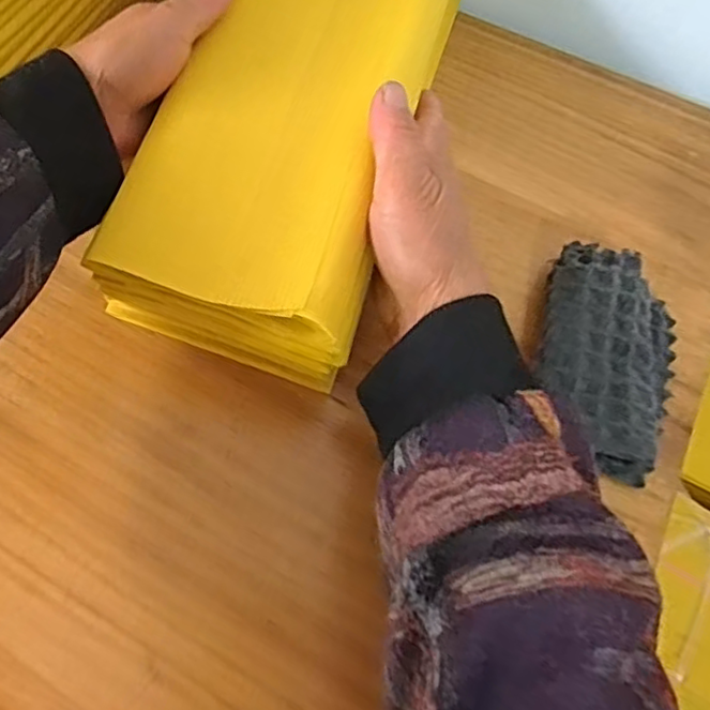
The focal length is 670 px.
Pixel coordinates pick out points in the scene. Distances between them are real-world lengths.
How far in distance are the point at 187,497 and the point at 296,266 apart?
137 mm

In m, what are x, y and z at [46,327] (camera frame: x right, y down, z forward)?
(-0.174, -0.015, 0.352)

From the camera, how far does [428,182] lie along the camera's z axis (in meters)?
0.293

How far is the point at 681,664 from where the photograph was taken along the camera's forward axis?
0.541 metres

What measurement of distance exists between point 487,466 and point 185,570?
16.0 centimetres

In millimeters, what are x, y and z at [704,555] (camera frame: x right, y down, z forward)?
(241, 136, 563)

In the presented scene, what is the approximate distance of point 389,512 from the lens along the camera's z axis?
0.289m

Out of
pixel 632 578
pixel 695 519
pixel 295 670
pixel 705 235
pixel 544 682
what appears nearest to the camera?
pixel 544 682

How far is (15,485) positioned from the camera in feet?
1.065

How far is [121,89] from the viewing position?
274 millimetres

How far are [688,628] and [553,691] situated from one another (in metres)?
0.364

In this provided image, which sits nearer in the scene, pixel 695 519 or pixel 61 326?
pixel 61 326

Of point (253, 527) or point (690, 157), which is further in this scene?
point (690, 157)

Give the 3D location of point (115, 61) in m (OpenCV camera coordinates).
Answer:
(-0.106, -0.131, 0.268)

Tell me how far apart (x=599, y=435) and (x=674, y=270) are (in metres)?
0.127

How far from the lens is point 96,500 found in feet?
1.082

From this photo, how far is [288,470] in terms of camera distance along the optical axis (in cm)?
35.6

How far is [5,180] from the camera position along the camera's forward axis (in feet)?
0.761

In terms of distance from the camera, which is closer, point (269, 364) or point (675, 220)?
point (269, 364)

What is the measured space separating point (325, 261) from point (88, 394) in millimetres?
158

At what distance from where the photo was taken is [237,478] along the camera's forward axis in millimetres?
349

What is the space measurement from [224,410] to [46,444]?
95 millimetres

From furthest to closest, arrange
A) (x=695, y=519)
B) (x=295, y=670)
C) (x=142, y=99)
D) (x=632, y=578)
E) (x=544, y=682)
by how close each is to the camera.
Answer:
(x=695, y=519), (x=295, y=670), (x=142, y=99), (x=632, y=578), (x=544, y=682)
